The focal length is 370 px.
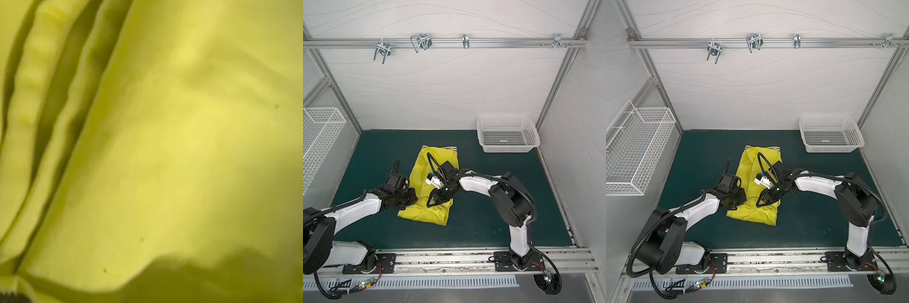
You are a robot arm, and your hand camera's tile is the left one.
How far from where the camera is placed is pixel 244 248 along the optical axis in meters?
0.154

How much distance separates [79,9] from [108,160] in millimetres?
38

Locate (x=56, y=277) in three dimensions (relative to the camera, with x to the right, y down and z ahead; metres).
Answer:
(-0.026, 0.033, 0.105)

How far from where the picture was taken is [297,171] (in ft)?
0.515

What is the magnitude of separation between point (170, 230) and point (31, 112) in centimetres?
5.9

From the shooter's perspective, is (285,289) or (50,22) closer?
(50,22)

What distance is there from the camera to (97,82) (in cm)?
10.1

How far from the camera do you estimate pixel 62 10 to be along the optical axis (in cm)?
9.1

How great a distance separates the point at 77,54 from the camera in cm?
9.7

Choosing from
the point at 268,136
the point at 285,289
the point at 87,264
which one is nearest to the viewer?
the point at 87,264

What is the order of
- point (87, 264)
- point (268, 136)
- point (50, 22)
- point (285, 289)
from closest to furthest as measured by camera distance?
point (50, 22) < point (87, 264) < point (268, 136) < point (285, 289)

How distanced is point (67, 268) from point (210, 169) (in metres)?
0.053

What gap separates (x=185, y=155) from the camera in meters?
0.121

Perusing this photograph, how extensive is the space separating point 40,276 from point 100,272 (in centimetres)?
1.9

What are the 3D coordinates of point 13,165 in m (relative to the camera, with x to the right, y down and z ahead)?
(-0.035, 0.004, 0.092)

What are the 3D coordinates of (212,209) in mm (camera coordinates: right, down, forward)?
(17, 17, 138)

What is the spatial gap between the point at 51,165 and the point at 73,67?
2.6cm

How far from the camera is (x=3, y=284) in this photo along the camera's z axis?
0.092m

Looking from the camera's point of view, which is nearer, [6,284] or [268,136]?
[6,284]

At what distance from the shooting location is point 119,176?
10.8 cm

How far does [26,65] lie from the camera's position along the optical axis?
3.52 inches
